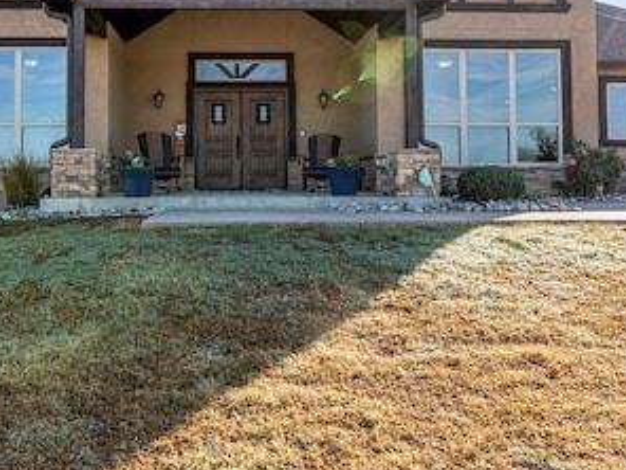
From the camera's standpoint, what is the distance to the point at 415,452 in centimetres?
303

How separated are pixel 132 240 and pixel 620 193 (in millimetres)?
10037

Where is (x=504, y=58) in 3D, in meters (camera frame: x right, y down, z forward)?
(3.60, -3.41, 11.70)

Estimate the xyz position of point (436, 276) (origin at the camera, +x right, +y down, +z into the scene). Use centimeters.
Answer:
(99, 31, 523)

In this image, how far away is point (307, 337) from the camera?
4115 mm

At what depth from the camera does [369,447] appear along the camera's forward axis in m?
3.04

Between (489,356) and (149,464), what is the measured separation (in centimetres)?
215

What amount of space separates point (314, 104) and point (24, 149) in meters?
5.62

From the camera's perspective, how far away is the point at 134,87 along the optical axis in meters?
11.7

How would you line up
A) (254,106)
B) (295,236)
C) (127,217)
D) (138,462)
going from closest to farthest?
1. (138,462)
2. (295,236)
3. (127,217)
4. (254,106)

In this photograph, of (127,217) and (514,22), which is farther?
(514,22)

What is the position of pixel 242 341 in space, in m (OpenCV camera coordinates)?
(-0.47, 0.67, 4.02)

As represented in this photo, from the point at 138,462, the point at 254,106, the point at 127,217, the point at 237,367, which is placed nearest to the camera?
the point at 138,462

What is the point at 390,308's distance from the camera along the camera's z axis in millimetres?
4609

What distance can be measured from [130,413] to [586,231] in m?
5.31

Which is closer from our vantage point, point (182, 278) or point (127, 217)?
point (182, 278)

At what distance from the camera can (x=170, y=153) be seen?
455 inches

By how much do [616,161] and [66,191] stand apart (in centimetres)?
968

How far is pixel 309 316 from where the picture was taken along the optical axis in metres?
4.44

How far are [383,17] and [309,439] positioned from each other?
841cm

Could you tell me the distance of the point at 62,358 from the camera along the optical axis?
3.73 meters

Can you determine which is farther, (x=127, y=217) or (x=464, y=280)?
(x=127, y=217)

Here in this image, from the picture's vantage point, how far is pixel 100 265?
5.30 meters
